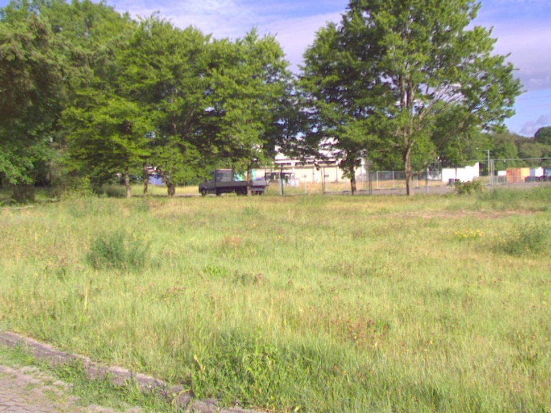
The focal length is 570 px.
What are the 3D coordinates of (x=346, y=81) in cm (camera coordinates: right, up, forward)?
(382, 661, 3055)

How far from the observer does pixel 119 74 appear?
33.7 meters

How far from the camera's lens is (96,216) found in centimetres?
1537

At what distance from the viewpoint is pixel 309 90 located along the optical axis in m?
28.2

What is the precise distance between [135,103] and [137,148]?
487 centimetres

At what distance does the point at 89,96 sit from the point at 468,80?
68.2ft

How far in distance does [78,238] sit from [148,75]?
73.1ft

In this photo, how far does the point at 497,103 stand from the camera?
2389 cm

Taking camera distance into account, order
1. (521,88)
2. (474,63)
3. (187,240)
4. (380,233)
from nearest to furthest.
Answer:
(187,240)
(380,233)
(521,88)
(474,63)

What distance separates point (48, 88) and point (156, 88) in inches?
540

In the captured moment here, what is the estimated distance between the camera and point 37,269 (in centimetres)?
864

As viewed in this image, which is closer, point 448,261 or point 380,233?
point 448,261

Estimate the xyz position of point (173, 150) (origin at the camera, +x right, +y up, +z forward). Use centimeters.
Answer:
(-622, 334, 3423)

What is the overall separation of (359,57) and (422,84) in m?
6.67

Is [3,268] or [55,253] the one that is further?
[55,253]

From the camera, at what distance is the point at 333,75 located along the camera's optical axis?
92.3 feet

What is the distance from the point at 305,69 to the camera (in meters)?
28.9

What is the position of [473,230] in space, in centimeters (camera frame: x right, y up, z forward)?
(419, -48, 1215)

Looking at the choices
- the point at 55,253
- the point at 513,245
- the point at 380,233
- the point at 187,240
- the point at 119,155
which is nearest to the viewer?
the point at 55,253

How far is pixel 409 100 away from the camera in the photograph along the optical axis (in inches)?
1095

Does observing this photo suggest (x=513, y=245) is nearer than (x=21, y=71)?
Yes

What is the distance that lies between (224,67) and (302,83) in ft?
21.5

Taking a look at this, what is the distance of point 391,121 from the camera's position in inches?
1118
